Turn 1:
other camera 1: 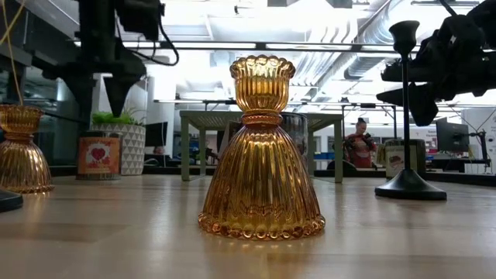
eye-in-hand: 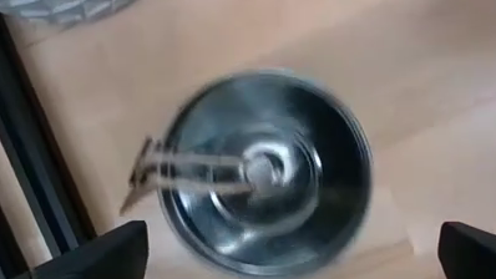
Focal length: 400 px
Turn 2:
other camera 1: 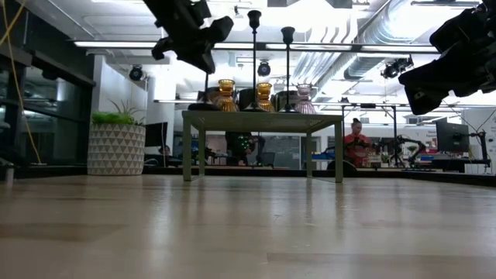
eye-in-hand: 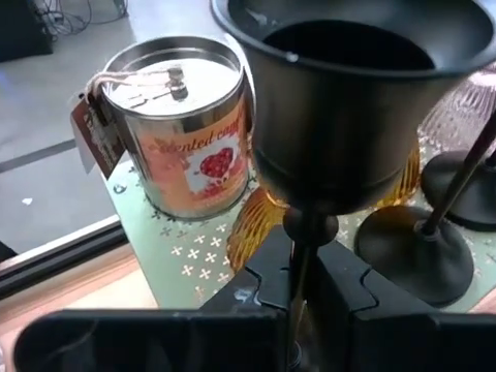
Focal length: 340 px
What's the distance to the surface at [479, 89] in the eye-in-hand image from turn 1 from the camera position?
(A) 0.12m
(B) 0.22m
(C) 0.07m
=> B
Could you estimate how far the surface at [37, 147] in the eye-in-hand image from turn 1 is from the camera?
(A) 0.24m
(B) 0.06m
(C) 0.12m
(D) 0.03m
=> A
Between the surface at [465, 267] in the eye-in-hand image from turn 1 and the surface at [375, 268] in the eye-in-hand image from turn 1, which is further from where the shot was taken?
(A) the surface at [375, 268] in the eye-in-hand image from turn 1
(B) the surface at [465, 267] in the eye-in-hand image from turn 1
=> A
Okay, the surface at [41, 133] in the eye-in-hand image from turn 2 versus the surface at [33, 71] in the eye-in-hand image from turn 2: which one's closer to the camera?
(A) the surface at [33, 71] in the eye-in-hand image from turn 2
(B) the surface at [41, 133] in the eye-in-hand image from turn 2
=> B
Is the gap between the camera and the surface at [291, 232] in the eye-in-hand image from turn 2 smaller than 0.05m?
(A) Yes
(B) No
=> B
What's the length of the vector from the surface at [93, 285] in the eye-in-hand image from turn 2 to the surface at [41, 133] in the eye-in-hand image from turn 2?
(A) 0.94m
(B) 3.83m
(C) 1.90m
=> C
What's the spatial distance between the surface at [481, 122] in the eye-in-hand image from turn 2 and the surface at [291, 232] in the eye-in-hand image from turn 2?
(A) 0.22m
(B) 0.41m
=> A
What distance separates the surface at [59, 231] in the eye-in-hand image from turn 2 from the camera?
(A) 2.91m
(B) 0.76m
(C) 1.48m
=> C
